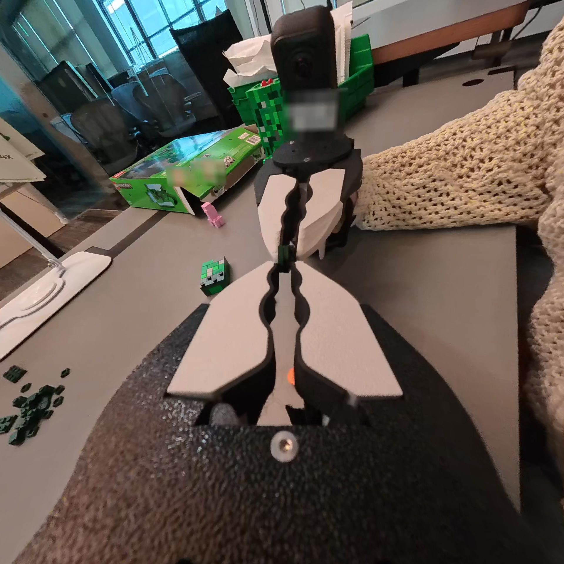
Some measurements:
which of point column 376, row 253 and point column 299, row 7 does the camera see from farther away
Point column 299, row 7 is further.
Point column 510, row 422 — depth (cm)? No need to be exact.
14 centimeters from the camera.
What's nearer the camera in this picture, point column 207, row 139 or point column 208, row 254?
It looks like point column 208, row 254 is nearer.
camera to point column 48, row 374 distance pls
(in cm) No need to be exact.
28 centimeters.
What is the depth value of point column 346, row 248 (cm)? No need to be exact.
About 28 centimeters from the camera.
